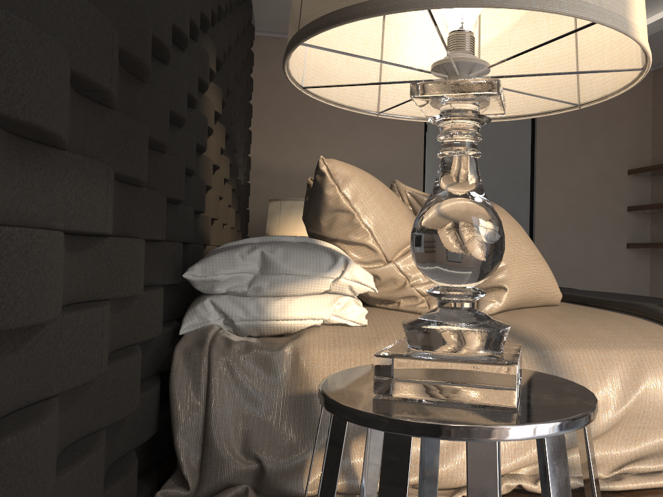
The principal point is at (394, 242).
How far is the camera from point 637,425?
53.4 inches

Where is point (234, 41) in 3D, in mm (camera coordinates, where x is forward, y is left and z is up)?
(2755, 773, 976)

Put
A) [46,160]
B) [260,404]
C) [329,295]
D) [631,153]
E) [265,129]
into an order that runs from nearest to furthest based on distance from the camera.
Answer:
1. [46,160]
2. [260,404]
3. [329,295]
4. [265,129]
5. [631,153]

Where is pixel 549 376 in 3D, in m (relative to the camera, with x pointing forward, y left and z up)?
(0.83, -0.23, -0.20)

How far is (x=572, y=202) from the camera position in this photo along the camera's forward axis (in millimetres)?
4972

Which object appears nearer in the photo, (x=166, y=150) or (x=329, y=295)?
(x=166, y=150)

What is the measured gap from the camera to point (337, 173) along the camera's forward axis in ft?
5.10

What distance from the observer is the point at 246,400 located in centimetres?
119

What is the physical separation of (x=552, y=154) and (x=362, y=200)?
3715 mm

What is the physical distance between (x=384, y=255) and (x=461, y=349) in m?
0.95

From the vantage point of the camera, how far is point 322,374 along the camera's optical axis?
1229 mm

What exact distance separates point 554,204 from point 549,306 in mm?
3183

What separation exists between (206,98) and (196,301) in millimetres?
832

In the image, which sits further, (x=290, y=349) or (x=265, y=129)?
(x=265, y=129)

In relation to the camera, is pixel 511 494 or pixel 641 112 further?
pixel 641 112

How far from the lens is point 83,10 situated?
2.36 feet

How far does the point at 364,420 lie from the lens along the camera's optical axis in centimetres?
62

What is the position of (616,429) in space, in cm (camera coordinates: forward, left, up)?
(135, -52, -44)

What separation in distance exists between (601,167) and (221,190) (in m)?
3.73

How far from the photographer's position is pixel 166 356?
131 centimetres

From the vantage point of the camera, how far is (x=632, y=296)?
234cm

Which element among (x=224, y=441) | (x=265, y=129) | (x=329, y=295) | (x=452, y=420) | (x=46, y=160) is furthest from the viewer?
(x=265, y=129)

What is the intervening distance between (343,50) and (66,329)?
560 millimetres
